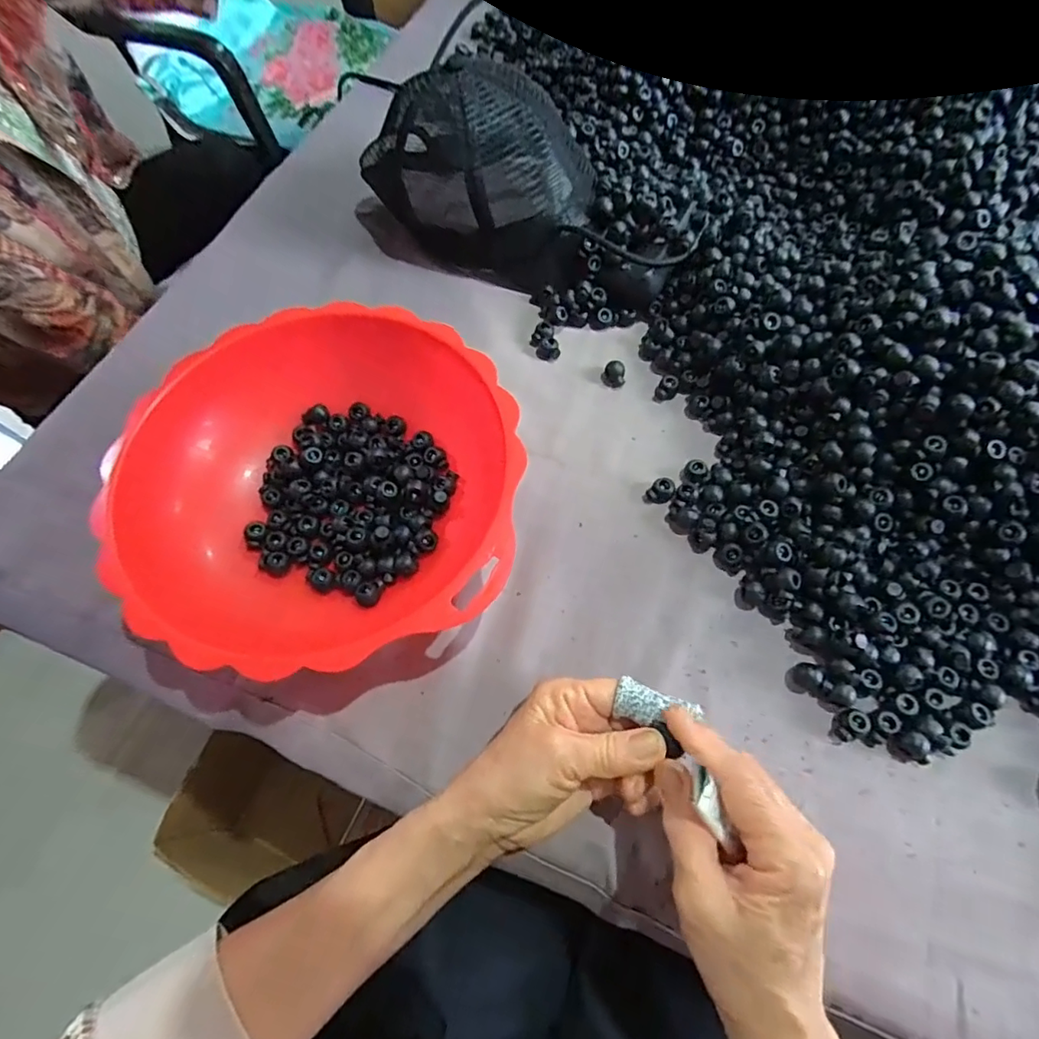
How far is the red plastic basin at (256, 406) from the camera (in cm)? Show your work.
Edges: (100, 469), (527, 469)
Actual size ≈ 27.3 cm
Apparent size = 527 - 100 = 427 px
Focal length ≈ 560 px
Depth = focal length * actual size / apparent size = 560 * 27.3 / 427 = 35.8 cm
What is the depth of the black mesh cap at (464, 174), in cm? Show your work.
Edges: (484, 56), (484, 279)
Actual size ≈ 18.8 cm
Apparent size = 279 - 56 = 223 px
Depth = focal length * actual size / apparent size = 560 * 18.8 / 223 = 47.2 cm
